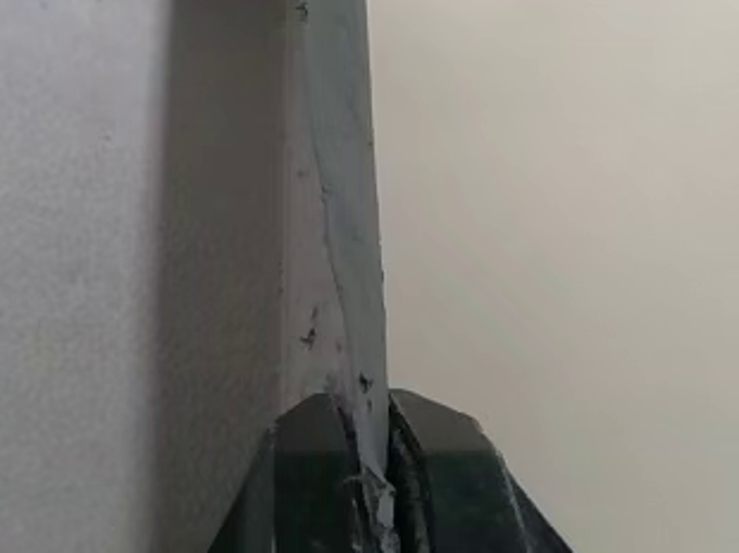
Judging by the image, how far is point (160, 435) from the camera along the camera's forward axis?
102 mm

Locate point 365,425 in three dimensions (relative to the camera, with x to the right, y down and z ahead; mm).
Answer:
(0, 12, 78)

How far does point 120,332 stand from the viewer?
11.0cm

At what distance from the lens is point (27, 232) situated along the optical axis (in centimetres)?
11.6

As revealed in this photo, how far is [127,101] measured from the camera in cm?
13.0

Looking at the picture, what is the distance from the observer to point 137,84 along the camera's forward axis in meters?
0.132

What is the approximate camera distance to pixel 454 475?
72mm

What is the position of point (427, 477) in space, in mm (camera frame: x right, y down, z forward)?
(4, 15, 71)

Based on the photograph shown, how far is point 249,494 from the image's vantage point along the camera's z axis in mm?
70

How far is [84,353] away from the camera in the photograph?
10.8cm

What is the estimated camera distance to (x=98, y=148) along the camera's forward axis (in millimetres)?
125

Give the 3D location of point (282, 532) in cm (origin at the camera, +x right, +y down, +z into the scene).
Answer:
(-0.6, 1.8, 6.6)

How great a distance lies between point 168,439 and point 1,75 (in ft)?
0.208

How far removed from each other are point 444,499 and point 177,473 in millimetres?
39

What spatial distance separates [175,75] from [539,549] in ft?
0.302
